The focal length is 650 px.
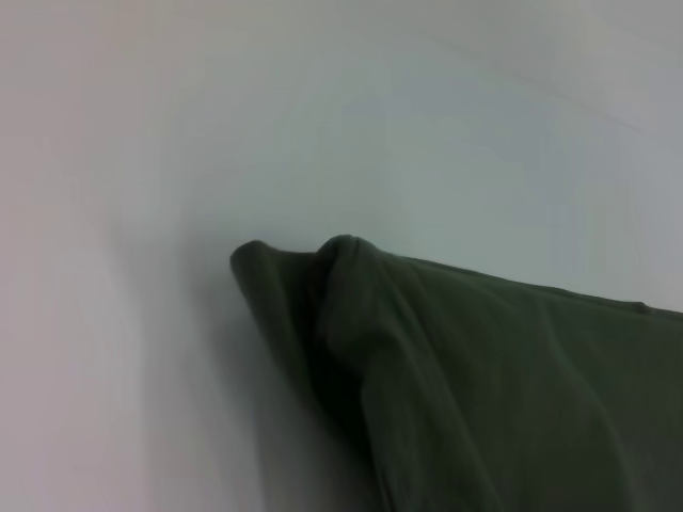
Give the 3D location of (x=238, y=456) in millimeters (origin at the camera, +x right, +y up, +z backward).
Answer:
(-29, -59, -197)

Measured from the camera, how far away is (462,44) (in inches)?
16.57

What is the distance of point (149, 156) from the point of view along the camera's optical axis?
0.235 metres

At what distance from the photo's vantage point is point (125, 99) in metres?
0.243

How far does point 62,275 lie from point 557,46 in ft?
1.437

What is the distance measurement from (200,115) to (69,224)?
7.7 centimetres

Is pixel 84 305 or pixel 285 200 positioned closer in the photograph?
pixel 84 305

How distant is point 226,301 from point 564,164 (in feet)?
0.901

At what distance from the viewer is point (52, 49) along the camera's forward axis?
23.6 centimetres

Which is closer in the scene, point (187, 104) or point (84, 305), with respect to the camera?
point (84, 305)

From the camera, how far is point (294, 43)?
31.9cm

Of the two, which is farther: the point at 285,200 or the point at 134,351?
the point at 285,200

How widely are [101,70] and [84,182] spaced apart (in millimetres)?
53

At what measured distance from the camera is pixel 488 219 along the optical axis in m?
0.336

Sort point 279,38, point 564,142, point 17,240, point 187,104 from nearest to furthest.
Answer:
point 17,240 < point 187,104 < point 279,38 < point 564,142

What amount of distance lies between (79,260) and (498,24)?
14.66 inches

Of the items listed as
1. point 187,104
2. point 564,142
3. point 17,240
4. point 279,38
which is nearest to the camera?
point 17,240

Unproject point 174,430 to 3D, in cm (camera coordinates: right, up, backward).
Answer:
(-4.6, -5.0, -19.0)

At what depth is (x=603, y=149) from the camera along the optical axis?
0.457 meters

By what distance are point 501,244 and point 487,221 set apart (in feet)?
0.046

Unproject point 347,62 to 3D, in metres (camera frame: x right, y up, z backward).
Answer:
(0.007, 0.102, -0.337)

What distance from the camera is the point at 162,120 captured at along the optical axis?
248mm

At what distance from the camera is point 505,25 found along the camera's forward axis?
0.474m
